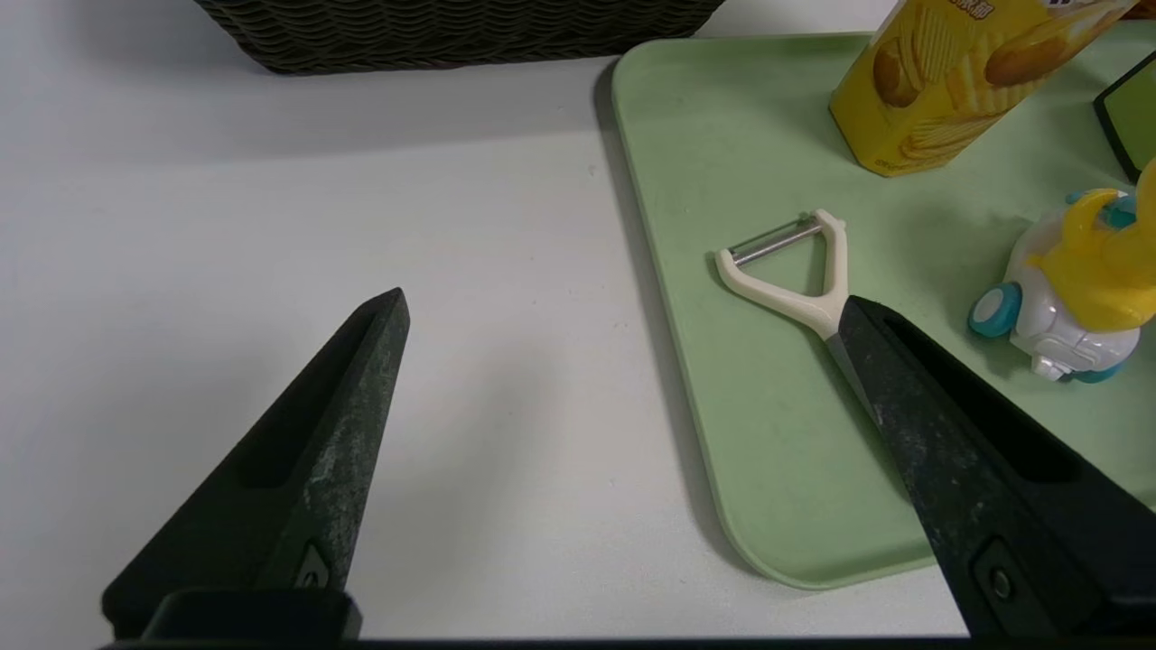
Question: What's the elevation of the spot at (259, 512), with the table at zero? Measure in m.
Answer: 0.157

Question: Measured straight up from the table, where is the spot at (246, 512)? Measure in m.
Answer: 0.157

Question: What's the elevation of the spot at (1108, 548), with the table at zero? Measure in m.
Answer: 0.170

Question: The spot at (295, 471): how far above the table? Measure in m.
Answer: 0.153

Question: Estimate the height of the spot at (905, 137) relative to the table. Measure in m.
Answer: 0.032

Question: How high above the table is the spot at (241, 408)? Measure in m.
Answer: 0.000

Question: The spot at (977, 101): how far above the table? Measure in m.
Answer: 0.060

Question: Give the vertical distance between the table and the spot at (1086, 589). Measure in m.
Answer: 0.171

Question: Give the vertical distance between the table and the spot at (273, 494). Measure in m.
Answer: 0.156

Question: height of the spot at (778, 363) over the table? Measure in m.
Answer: 0.000

